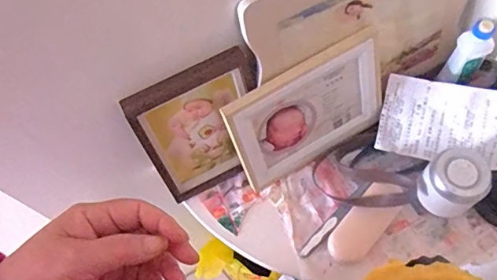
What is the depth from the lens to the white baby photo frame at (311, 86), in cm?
62.5
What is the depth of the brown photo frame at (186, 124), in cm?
60.7
